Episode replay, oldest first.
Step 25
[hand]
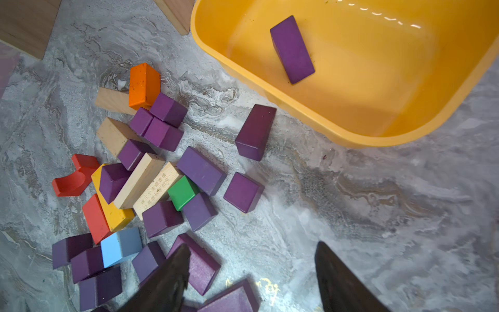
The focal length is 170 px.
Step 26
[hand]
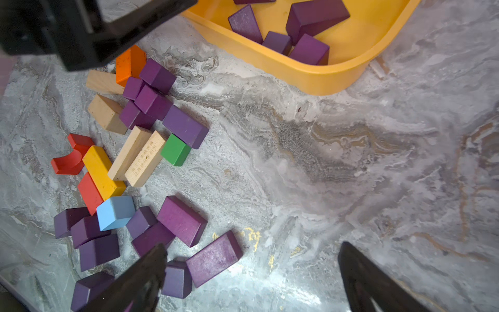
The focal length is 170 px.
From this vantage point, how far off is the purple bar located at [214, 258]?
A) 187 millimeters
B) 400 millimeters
A
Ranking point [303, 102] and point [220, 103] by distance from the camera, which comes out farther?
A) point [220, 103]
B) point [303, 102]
A
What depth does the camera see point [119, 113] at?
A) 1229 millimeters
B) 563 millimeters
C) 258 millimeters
C
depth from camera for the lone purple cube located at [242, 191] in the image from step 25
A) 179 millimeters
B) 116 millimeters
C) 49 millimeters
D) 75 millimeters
A
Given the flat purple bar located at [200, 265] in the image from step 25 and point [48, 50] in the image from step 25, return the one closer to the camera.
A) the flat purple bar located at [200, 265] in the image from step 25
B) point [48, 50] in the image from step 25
A
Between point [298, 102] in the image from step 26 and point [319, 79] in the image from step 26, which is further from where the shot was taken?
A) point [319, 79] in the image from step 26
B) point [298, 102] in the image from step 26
B
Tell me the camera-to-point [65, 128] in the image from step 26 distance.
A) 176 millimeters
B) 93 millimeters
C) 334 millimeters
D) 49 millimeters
C
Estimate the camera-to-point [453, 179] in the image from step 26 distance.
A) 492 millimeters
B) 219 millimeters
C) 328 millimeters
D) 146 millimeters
D
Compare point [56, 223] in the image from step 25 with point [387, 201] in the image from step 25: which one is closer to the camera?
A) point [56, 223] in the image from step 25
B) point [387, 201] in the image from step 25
B
